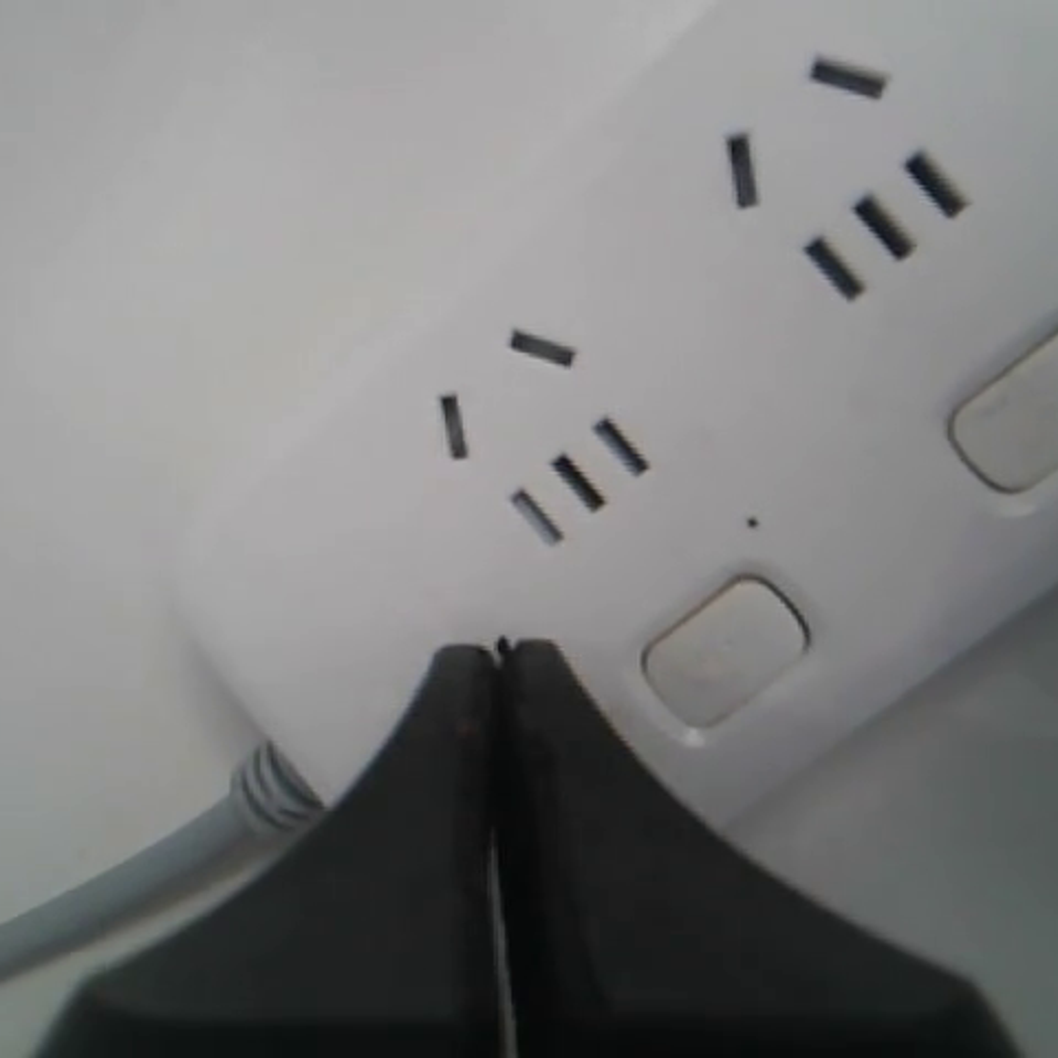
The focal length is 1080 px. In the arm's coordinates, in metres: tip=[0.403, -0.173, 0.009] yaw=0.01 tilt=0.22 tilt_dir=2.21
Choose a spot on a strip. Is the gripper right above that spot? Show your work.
Strip: pixel (671, 289)
Where the gripper would land: (528, 677)
Offset right in the picture ~ 0.017 m
Offset up in the picture ~ 0.052 m
Picture right, in the arm's axes = (cos(yaw), sin(yaw)) = (cos(0.01), sin(0.01)) = (1.000, 0.010)
Picture up, in the arm's axes = (-sin(yaw), cos(yaw)) = (-0.010, 1.000)
Move = offset right * picture right + offset up * picture up = 0.017 * (1.000, 0.010) + 0.052 * (-0.010, 1.000) = (0.016, 0.052) m
New position = tip + move = (0.403, -0.173) + (0.016, 0.052) = (0.419, -0.121) m
Length of the move = sqrt(0.016**2 + 0.052**2) = 0.054 m
Lined up (within 0.02 m)? 0.054 >= 0.02, so no
